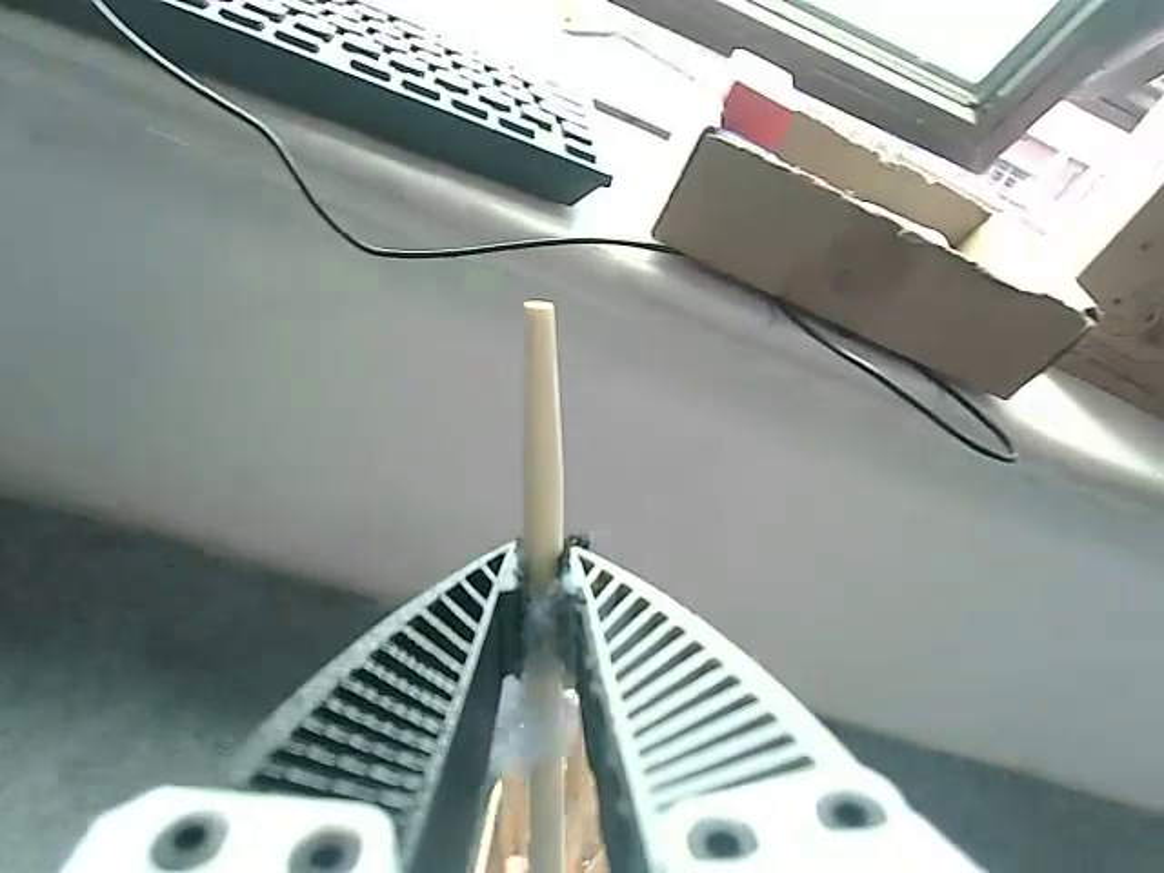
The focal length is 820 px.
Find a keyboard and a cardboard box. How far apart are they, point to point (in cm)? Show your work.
Keyboard: at (382, 73), depth ≈ 32.1 cm
Cardboard box: at (857, 253), depth ≈ 33.6 cm
Offset across the image ≈ 20.1 cm
Depth offset = 33.6 − 32.1 = 1.5 cm
Distance = √(offset across the image² + depth offset²) = √(20.1² + 1.5²) = 20.2 cm
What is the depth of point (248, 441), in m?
0.44
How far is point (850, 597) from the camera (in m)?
0.49
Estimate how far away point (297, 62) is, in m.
0.31
